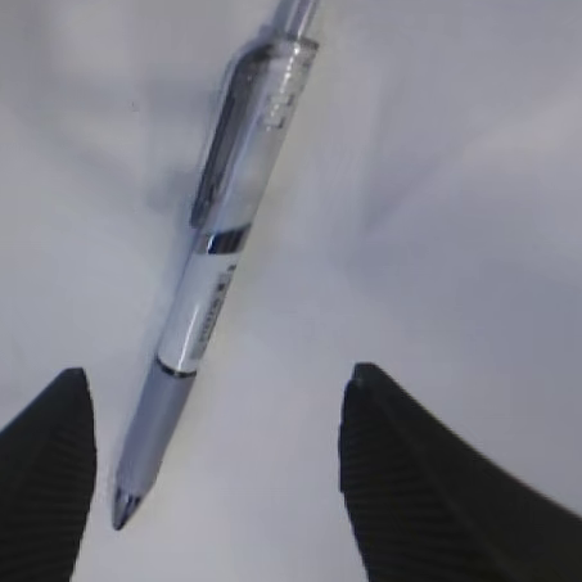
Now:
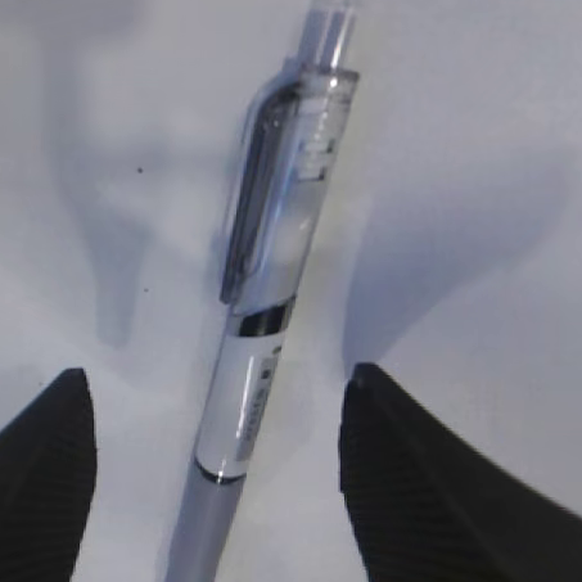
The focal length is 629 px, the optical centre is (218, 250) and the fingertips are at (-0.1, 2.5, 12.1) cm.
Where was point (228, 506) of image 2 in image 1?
[180, 397]
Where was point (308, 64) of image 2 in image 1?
[279, 32]
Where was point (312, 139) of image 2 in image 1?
[277, 93]
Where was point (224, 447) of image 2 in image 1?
[181, 348]
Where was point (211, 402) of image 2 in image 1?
[174, 309]
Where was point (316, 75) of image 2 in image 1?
[284, 40]
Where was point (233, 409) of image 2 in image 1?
[191, 316]
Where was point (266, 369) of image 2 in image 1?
[221, 283]
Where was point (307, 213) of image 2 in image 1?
[267, 154]
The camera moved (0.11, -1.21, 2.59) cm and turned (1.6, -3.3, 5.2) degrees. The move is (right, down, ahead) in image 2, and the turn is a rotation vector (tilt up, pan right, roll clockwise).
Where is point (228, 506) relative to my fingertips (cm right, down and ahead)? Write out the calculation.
Match in image 1: (180, 397)
Lens distortion: small
With the camera's turn undone = (180, 397) rotated by (-1.6, 3.3, -5.2) degrees = (230, 417)
Parallax in y = 417 − 506 = -89 px
Pixels from centre = 417 − 250 = 167 px
Depth = (focal length × move down − pixels from centre × move ahead) / parallax = (629 × (-1.21) − 167 × 2.59) / (-89) = (-761.09 − 432.53) / (-89) = -1193.62 / (-89) = 13.4 cm
Right of the camera = (x − centre x) × depth / focal length = (228 − 218) × 13.4 / 629 = 0.2 cm
Down from the camera = (y − centre y) × depth / focal length = (506 − 250) × 13.4 / 629 = 5.5 cm
From the fingertips = (right, down, depth) − fingertips = (0.2, 5.5, 13.4) − (-0.1, 2.5, 12.1) = (0.3, 3.0, 1.3) cm
Between the fingers? no
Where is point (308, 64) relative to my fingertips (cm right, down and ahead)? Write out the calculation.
Match in image 1: (279, 32)
Lens distortion: small
With the camera's turn undone = (279, 32) rotated by (-1.6, 3.3, -5.2) degrees = (296, 44)
Parallax in y = 44 − 64 = -20 px
Pixels from centre = 44 − 250 = -206 px
Depth = (focal length × move down − pixels from centre × move ahead) / parallax = (629 × (-1.21) − (-206) × 2.59) / (-20) = (-761.09 − (-533.54)) / (-20) = -227.55 / (-20) = 11.4 cm
Right of the camera = (x − centre x) × depth / focal length = (308 − 218) × 11.4 / 629 = 1.6 cm
Down from the camera = (y − centre y) × depth / focal length = (64 − 250) × 11.4 / 629 = -3.4 cm
From the fingertips = (right, down, depth) − fingertips = (1.6, -3.4, 11.4) − (-0.1, 2.5, 12.1) = (1.7, -5.9, -0.7) cm
Between the fingers? no
